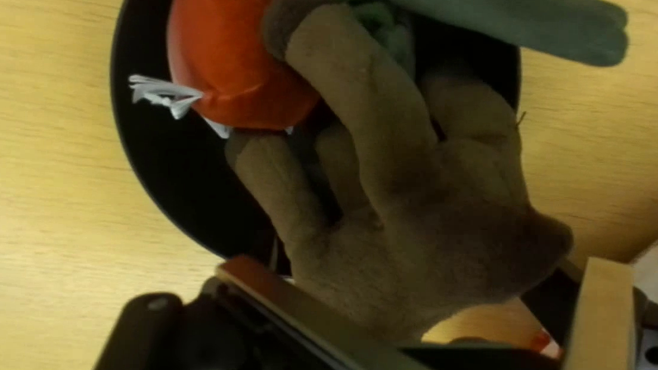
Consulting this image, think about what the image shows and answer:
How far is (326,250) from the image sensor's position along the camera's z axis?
15.8 centimetres

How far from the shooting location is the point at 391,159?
13.8 centimetres

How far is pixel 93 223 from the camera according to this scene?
27.5 cm

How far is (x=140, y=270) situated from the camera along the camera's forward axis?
0.291 metres

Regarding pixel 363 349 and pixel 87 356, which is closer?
pixel 363 349

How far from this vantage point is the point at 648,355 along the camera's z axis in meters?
0.087

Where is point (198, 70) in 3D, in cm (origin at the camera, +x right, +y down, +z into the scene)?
(-5.0, -4.4, 16.4)

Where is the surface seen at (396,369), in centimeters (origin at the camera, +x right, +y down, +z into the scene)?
(1.2, 3.2, 7.6)

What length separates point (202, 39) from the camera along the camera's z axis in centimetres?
16.0

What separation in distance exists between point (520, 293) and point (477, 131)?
0.053m

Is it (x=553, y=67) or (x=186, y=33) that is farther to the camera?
(x=553, y=67)

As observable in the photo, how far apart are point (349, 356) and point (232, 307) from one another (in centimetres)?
3.6

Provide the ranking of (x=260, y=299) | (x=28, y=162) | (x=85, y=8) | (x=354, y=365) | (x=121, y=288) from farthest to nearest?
(x=121, y=288), (x=28, y=162), (x=85, y=8), (x=260, y=299), (x=354, y=365)

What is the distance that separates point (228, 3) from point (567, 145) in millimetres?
213

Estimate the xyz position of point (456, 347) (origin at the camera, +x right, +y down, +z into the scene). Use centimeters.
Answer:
(2.8, 3.6, 9.7)

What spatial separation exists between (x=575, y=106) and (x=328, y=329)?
23.2 cm

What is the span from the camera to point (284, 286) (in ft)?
0.351

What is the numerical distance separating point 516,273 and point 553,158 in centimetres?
16.5

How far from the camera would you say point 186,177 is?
0.227 m

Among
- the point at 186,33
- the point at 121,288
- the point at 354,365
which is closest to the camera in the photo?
the point at 354,365

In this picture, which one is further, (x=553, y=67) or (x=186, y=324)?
(x=553, y=67)

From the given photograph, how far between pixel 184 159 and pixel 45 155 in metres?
0.097

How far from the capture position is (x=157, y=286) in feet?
0.973
